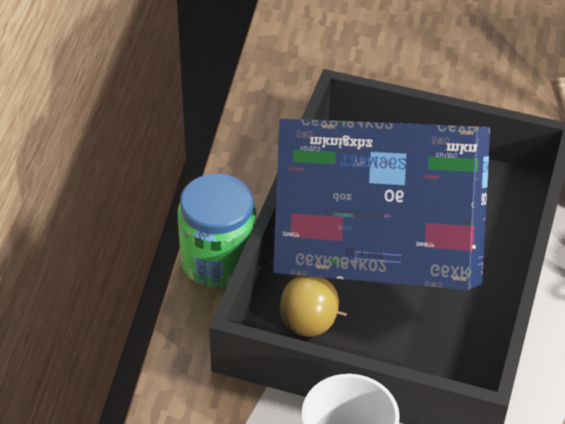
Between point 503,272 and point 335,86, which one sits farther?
point 335,86

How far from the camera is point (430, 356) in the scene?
1.395 m

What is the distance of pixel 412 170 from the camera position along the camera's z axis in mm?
1333

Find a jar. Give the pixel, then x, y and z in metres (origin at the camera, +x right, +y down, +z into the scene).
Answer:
(214, 227), at (-0.070, 0.016, 1.382)

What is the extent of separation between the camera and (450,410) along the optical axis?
51.26 inches

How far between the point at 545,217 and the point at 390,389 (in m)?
0.271

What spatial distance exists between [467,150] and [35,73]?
61.5cm

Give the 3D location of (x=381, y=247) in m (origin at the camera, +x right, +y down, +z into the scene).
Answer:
(0.099, 0.036, 1.349)

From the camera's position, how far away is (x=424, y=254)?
1.333 meters

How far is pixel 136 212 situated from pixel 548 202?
41.25 inches

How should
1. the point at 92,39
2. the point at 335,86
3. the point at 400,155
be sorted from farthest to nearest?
1. the point at 92,39
2. the point at 335,86
3. the point at 400,155

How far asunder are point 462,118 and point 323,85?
16.5 cm

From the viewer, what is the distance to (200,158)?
8.907 feet

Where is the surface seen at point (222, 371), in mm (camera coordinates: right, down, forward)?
(-61, 163, 1376)

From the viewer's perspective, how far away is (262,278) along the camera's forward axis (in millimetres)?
1459

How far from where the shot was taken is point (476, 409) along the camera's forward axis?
1288 mm

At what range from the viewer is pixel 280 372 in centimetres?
134.4

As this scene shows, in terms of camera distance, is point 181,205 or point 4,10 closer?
point 181,205
